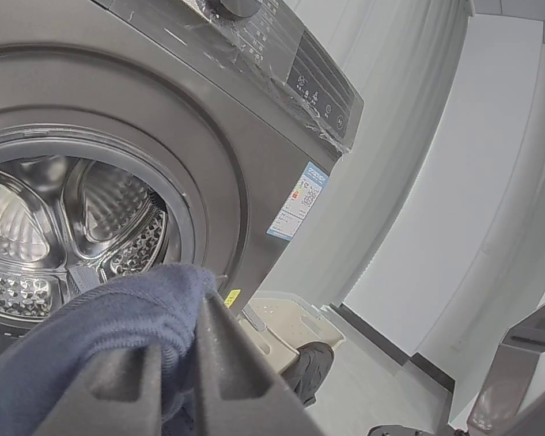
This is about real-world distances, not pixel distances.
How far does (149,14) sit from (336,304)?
2.564 meters

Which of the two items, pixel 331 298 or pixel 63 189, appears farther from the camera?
pixel 331 298

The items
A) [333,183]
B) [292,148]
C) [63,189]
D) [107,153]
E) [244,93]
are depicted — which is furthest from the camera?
[333,183]

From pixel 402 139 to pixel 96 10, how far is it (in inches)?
81.71

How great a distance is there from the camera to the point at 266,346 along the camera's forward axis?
780 millimetres

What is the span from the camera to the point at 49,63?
15.8cm

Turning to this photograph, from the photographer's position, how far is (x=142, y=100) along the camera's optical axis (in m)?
0.226

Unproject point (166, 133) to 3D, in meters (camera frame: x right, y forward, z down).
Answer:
(-0.097, 0.260, -0.078)

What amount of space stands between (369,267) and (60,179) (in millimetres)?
2437

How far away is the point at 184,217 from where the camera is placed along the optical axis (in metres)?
0.319

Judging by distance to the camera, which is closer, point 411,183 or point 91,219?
point 91,219

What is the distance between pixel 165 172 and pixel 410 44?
182.7cm

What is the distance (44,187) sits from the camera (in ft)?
1.438

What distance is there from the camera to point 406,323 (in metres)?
2.311

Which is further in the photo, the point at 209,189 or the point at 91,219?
the point at 91,219

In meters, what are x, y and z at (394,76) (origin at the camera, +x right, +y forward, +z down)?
(0.710, 1.538, -0.717)

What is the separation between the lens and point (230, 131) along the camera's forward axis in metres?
0.296

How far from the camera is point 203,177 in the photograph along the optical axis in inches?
12.39

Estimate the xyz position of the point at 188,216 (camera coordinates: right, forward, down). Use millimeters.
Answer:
(-90, 322, 1)

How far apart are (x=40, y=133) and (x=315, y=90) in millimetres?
307

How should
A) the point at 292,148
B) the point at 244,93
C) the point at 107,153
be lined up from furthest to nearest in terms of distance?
1. the point at 292,148
2. the point at 244,93
3. the point at 107,153

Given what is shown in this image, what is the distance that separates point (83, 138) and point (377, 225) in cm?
229.2

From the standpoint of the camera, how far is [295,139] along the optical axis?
1.214 feet
